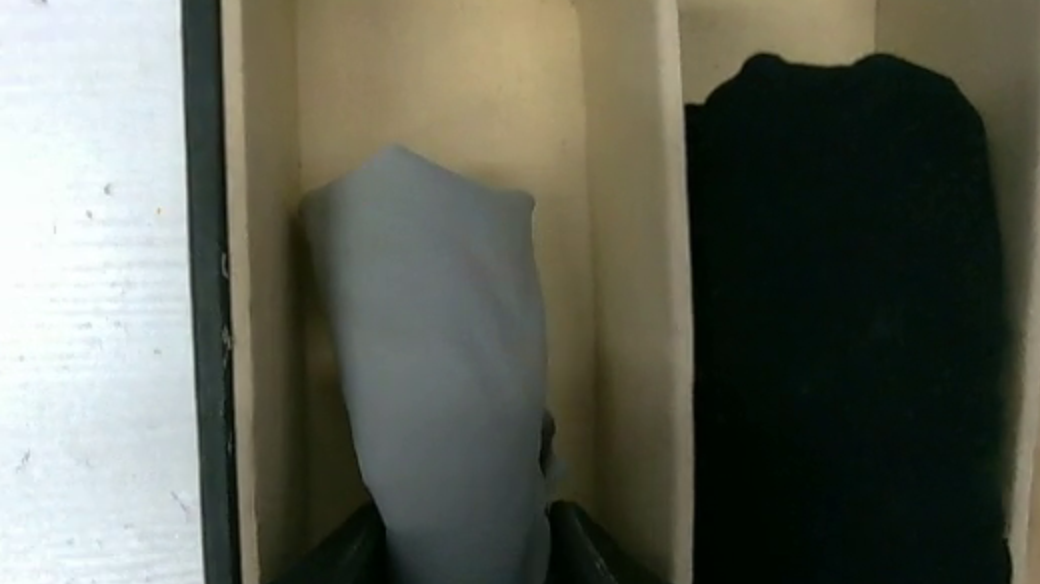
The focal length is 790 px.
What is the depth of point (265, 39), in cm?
12.1
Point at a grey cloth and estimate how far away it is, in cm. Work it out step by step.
Pixel: (421, 251)
Edge pixels: (362, 470), (542, 435)
Span in the image = sqrt((542 - 362)^2 + (470 - 435)^2) = 183 px
Actual span: about 2.9 cm
Depth = focal length * actual span / span in the image = 790 * 2.9 / 183 = 12.5 cm
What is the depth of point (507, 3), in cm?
15.1
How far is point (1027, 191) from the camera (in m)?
0.119
